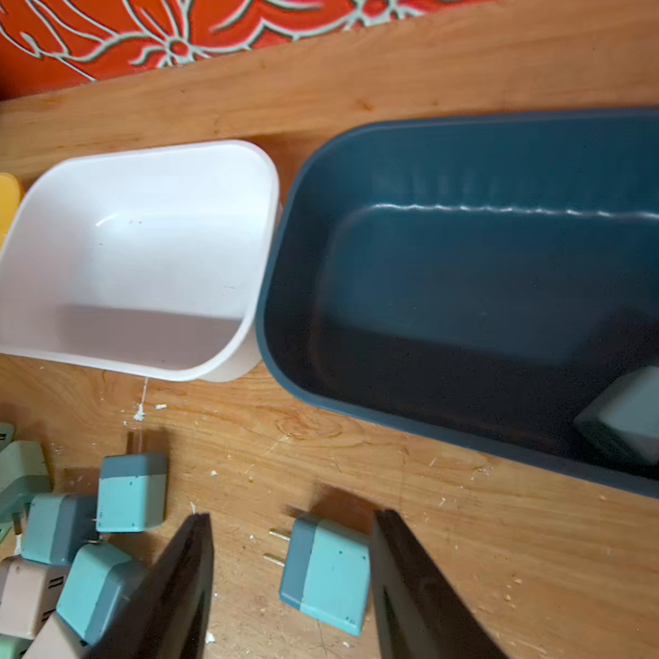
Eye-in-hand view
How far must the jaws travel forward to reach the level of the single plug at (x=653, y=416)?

Approx. 6.2 centimeters

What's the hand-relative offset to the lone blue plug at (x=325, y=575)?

Right 1.8 centimeters / down 11.3 centimeters / forward 5.7 centimeters

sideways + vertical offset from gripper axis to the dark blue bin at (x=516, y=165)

Right 13.1 centimeters / up 6.7 centimeters

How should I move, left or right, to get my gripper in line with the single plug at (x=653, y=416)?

Right

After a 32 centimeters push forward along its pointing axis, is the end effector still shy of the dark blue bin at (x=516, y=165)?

Nope

